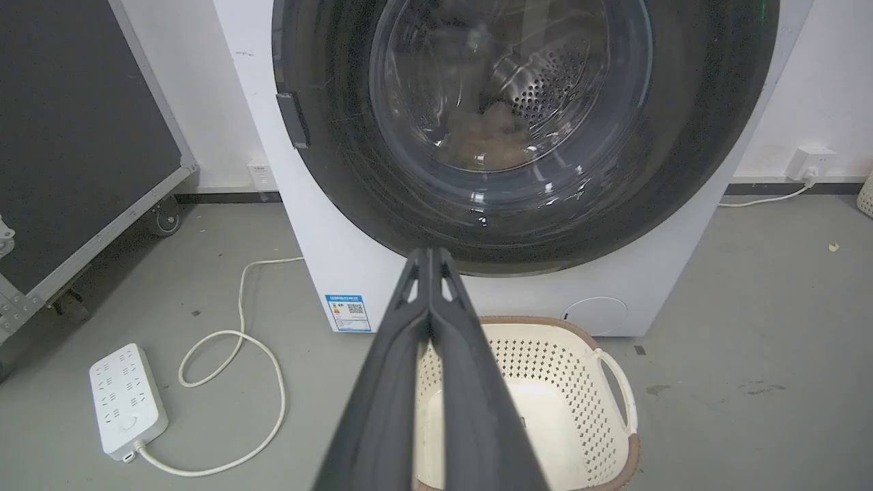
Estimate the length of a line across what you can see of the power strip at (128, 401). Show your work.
Physical size ≈ 11.3 cm
Opposite edges: (96, 413), (158, 392)
Apparent size = sqrt((158 - 96)^2 + (413 - 392)^2) = 65 px
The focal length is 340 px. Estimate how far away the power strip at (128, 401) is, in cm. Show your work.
Depth = focal length * physical size / apparent size = 340 * 11.3 / 65 = 59.1 cm
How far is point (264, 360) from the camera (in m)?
0.671
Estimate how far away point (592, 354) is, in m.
0.482
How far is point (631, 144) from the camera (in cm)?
36.8
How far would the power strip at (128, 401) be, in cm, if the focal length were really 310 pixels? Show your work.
Depth = focal length * physical size / apparent size = 310 * 11.3 / 65 = 53.9 cm
